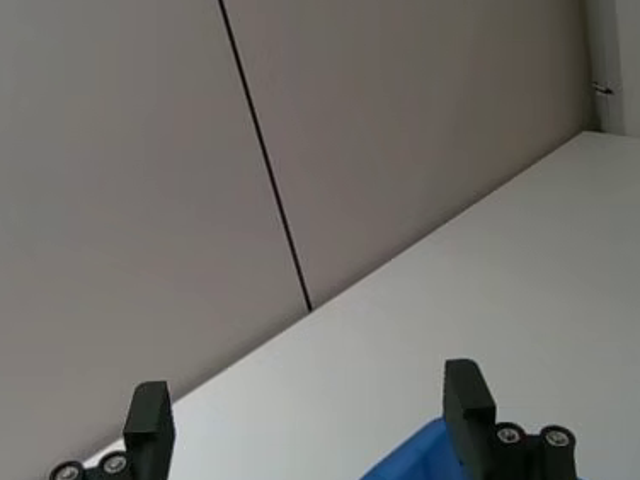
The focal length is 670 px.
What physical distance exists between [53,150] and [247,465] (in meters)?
0.241

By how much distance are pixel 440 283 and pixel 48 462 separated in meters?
0.332

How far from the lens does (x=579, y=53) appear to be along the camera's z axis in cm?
76.0

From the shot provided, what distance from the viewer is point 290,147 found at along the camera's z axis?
0.546 meters

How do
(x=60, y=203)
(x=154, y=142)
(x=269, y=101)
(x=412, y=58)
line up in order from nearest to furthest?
1. (x=60, y=203)
2. (x=154, y=142)
3. (x=269, y=101)
4. (x=412, y=58)

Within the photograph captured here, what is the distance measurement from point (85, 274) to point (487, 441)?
362 mm

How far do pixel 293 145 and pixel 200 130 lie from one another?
0.089 m

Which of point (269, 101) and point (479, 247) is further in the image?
point (479, 247)

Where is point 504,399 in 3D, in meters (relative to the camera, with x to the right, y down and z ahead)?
(0.119, 0.102, 0.454)

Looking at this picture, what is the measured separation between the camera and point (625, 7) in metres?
0.686

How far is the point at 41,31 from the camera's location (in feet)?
1.321

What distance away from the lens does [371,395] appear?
48.3 centimetres

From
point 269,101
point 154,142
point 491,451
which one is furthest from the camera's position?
point 269,101

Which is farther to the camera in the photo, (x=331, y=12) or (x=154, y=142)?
(x=331, y=12)

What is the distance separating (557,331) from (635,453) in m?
0.117

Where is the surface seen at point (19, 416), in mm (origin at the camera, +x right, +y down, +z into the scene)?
(-202, 118, 454)

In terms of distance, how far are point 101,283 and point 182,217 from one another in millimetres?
76

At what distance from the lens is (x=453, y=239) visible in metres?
0.643

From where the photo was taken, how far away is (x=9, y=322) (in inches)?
17.13

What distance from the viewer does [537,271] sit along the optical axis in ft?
1.865

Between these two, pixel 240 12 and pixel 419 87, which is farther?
pixel 419 87

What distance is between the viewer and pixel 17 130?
40.9 cm

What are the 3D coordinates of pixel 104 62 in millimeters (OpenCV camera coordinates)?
(-144, -119, 433)
